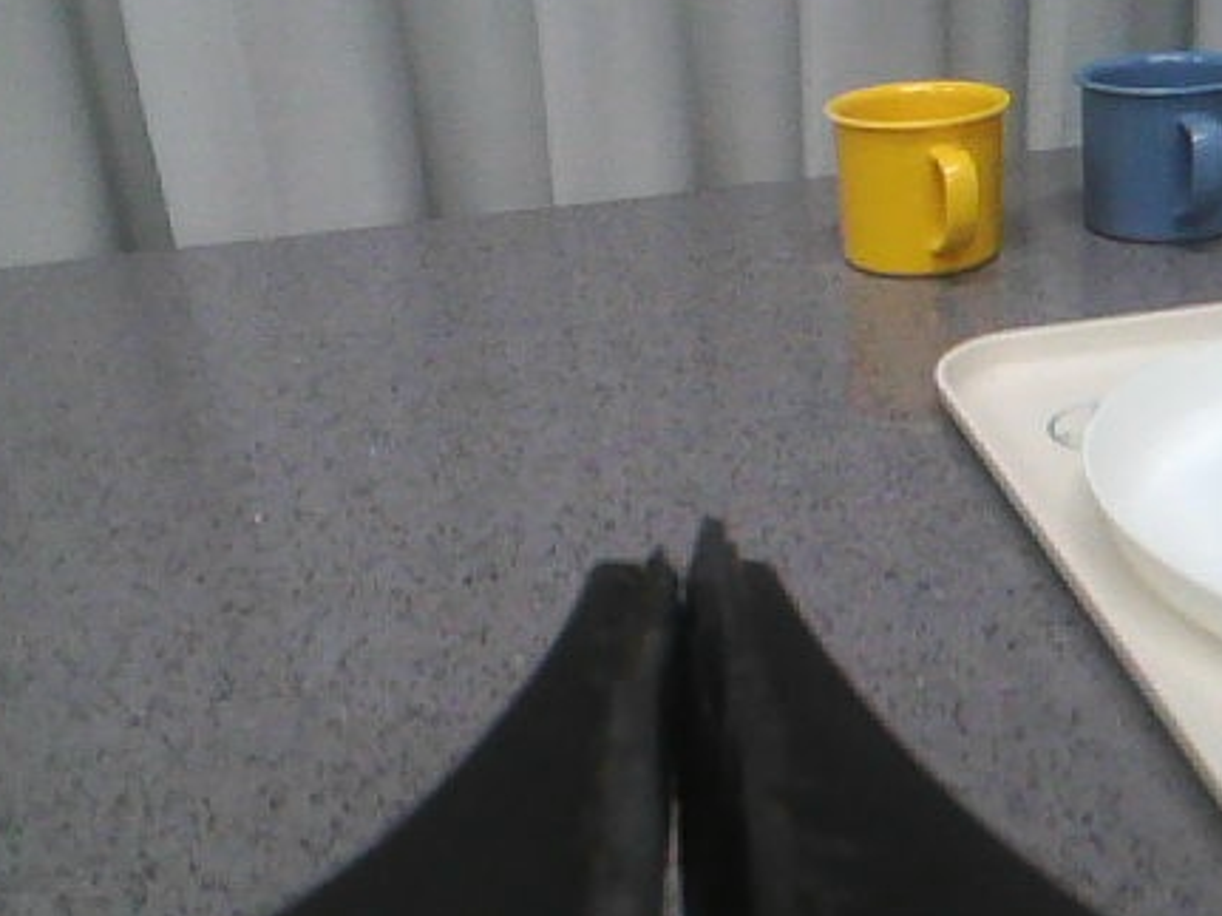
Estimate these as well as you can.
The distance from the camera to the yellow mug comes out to 56 centimeters.
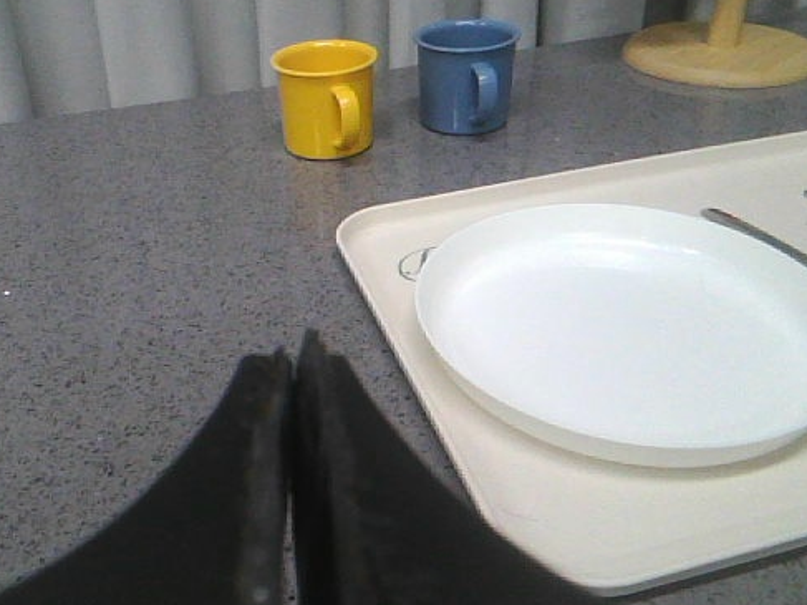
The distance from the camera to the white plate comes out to 39 centimeters.
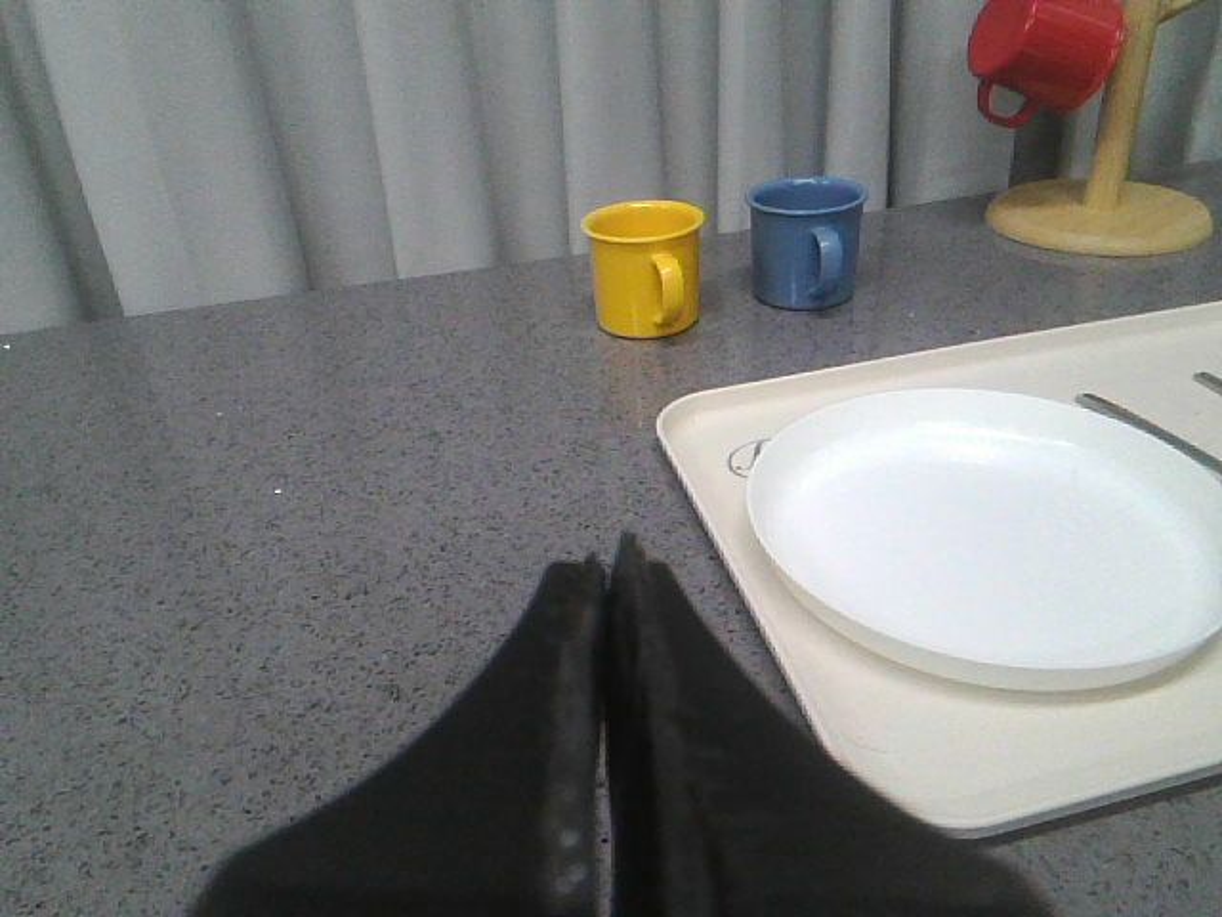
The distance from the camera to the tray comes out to 30 centimeters.
